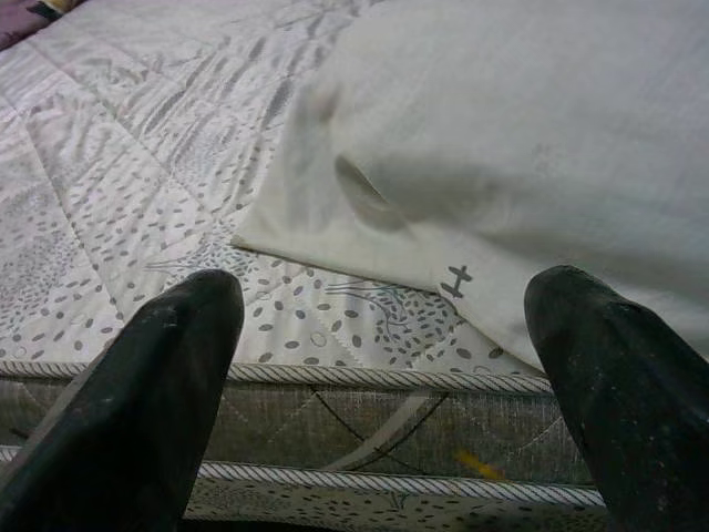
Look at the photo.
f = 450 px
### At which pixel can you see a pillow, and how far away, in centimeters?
column 532, row 155, 20.0 cm

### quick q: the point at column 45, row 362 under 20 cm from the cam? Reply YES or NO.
NO

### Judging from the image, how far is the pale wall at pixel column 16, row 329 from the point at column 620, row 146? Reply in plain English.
This image doesn't seem to have a pale wall in it.

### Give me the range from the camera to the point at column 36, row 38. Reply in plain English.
I'd say 88.0 cm.

